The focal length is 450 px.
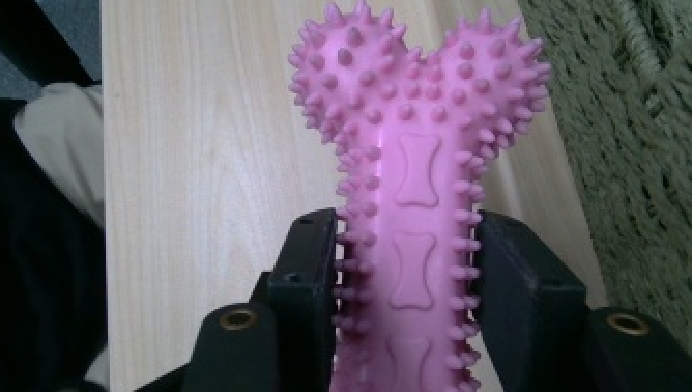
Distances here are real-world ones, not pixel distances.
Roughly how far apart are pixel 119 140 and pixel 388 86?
20.7 centimetres

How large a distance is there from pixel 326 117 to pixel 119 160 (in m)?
0.19

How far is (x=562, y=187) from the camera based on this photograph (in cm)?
20.2

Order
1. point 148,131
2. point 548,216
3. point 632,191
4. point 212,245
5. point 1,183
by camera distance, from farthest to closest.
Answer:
point 1,183, point 148,131, point 212,245, point 548,216, point 632,191

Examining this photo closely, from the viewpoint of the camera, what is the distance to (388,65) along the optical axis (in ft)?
0.30

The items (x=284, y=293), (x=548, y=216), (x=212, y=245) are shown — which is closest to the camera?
(x=284, y=293)

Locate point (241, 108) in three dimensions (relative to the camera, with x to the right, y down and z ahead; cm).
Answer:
(-5.6, -4.6, 24.3)

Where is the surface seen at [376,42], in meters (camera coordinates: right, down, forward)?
(0.006, -0.031, 0.093)

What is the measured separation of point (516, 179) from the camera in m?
0.21

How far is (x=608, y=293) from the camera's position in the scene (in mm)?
182

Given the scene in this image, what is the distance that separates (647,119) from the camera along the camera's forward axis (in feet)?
0.46

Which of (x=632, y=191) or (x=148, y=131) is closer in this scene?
(x=632, y=191)

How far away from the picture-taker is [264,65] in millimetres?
249

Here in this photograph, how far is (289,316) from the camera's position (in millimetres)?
70

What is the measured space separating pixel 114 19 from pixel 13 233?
162mm

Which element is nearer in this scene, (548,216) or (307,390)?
(307,390)

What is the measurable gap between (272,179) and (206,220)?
3.9cm

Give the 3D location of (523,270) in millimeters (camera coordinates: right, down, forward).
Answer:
(29, 12, 72)

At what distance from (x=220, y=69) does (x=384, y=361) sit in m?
0.21

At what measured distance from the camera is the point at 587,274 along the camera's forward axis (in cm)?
18.8

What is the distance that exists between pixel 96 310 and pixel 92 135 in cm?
13.0

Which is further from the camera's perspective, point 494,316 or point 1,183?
point 1,183

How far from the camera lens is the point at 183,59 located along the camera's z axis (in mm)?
260
